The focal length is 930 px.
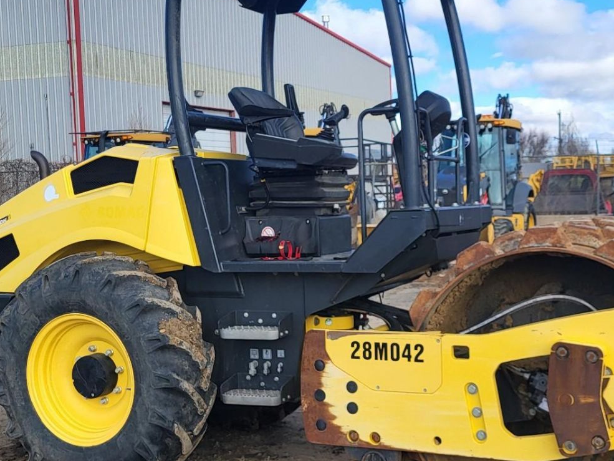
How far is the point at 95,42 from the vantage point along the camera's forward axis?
1006 inches

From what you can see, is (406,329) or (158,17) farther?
(158,17)

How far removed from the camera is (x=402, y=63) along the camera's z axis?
13.4 ft

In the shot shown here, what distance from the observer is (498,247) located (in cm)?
357

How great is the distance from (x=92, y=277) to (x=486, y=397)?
6.59ft

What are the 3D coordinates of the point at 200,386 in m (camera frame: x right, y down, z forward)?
(-0.48, 0.71, 4.25)

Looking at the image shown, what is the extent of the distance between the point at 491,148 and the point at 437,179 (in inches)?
494

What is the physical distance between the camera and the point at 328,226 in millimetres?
4668

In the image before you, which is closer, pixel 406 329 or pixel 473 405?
pixel 473 405

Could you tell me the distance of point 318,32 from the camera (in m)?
31.6

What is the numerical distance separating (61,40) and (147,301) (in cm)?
2251

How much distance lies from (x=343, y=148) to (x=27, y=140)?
2299 centimetres

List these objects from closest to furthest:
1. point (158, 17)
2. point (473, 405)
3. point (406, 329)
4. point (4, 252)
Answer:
1. point (473, 405)
2. point (406, 329)
3. point (4, 252)
4. point (158, 17)

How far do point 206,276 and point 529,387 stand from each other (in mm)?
1775

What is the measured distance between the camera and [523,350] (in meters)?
3.34

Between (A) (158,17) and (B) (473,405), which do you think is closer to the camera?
(B) (473,405)

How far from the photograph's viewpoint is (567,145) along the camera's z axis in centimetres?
5442

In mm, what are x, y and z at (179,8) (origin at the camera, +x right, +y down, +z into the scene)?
(-611, -1072, 4627)

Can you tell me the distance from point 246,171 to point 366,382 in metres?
1.50

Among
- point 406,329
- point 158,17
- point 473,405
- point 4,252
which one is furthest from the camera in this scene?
point 158,17

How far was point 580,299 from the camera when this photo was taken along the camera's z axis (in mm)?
3649

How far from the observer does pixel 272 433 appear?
17.8 ft

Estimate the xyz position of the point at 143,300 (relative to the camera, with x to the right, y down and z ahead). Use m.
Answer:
(-0.74, 0.32, 4.30)
